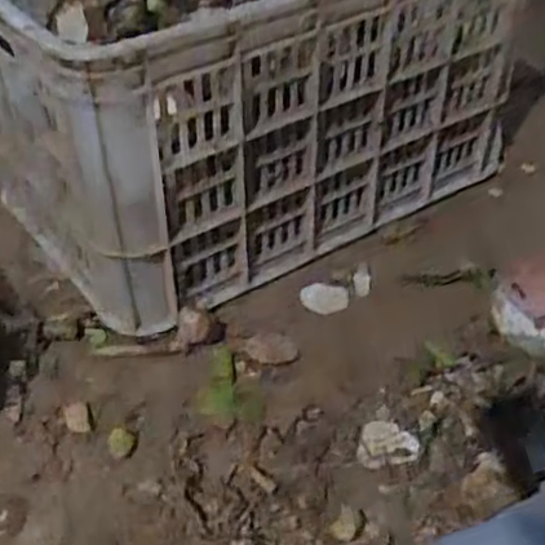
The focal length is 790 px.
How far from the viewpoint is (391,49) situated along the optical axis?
723 mm

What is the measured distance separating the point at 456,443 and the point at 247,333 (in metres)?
0.21

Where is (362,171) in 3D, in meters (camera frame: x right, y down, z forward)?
(0.088, -0.099, 0.790)

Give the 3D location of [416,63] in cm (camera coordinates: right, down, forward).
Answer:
(13.3, -19.4, 75.6)

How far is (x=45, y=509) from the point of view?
59.3 cm

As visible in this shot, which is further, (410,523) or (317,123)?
(317,123)

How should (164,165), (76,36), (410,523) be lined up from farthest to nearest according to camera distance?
1. (76,36)
2. (164,165)
3. (410,523)

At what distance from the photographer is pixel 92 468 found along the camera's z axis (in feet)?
2.05

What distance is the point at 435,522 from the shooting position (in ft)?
1.89

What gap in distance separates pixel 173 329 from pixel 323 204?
0.20m

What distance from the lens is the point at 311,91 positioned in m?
0.69

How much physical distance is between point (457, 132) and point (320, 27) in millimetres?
253

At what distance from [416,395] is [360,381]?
4.9 centimetres

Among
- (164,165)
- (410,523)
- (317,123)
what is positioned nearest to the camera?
(410,523)

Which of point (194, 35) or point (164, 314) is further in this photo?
point (164, 314)

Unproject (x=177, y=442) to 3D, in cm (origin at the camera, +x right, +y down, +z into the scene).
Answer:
(-7.8, 14.0, 64.0)

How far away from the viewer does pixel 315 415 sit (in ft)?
2.14

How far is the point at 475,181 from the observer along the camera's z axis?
909 millimetres

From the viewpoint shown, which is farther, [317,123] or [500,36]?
[500,36]

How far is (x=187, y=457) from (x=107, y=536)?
9.0cm

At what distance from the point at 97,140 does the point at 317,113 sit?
0.660ft

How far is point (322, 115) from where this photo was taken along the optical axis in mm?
713

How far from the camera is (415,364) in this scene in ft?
2.27
